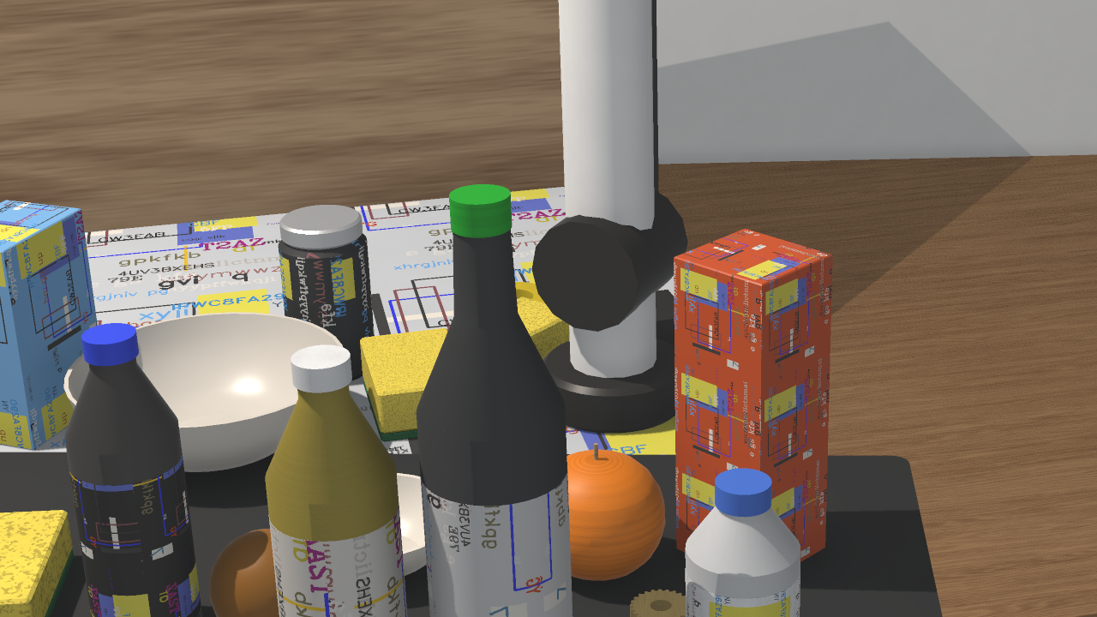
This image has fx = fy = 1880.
Length of the straight line joining the box located at (753, 377) and the bottle located at (333, 501) (cm)? No need to be exact. 28
Which has more distance from the camera: the bottle located at (333, 501) or the jar located at (327, 273)? jar
What distance is the box located at (753, 377) from the camera at (cm)? No need to be exact. 109
I'm trying to figure out how much farther back point (833, 360) is than point (102, 311). Any idea (cm)? No need to be exact. 205
